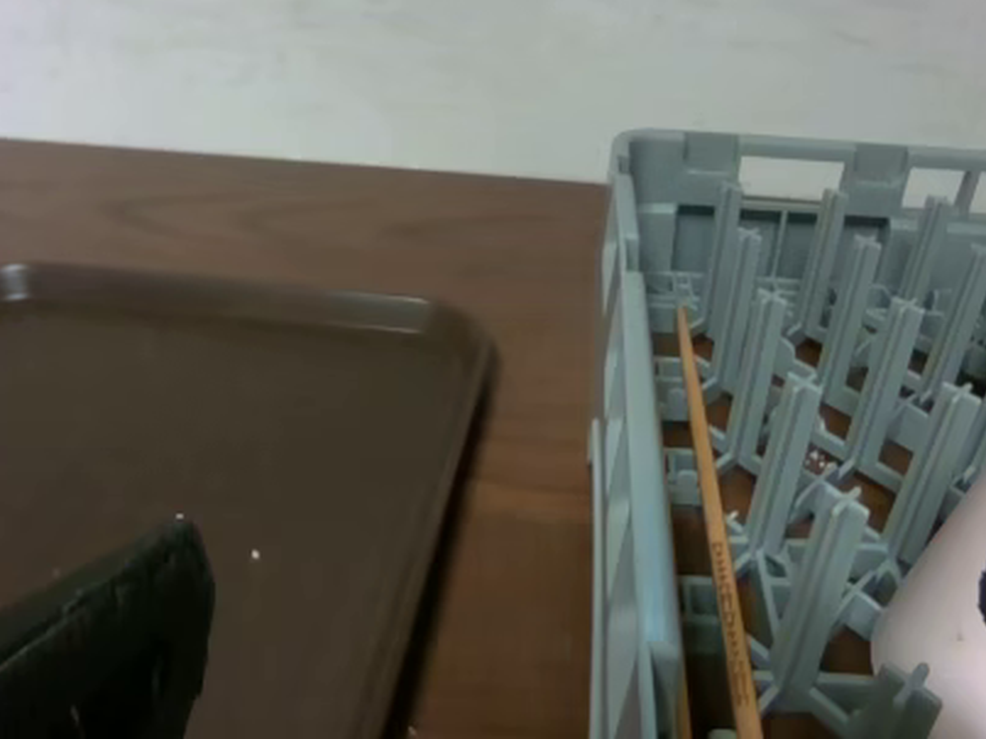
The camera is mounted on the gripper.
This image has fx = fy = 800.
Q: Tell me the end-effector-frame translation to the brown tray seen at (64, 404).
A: 240 millimetres to the left, 124 millimetres down, 233 millimetres forward
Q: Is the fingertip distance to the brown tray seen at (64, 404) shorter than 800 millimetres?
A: Yes
